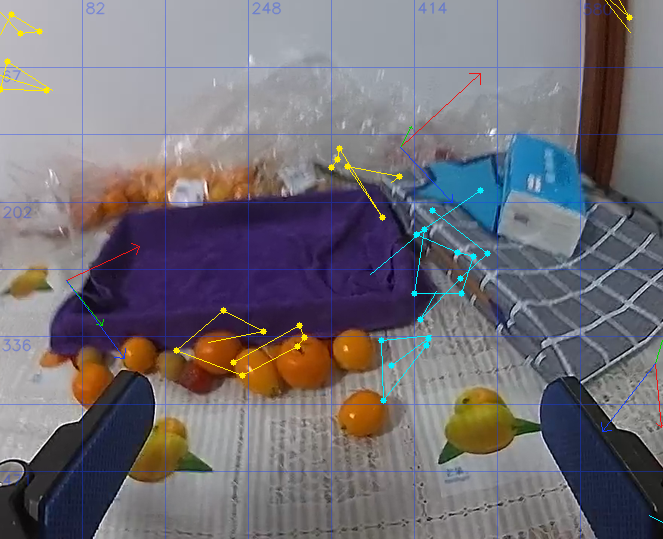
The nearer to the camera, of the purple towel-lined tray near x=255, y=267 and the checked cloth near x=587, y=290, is the checked cloth.
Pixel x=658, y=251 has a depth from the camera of 40cm.
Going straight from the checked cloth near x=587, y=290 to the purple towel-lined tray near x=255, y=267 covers 34cm.
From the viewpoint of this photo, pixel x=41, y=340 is 43cm away.
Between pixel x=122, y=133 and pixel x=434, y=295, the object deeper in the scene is pixel x=122, y=133.
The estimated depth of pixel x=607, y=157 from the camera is 67cm.
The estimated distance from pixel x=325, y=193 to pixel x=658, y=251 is 39cm.
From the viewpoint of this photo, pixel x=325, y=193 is 55cm away.
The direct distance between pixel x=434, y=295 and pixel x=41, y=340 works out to 41cm.
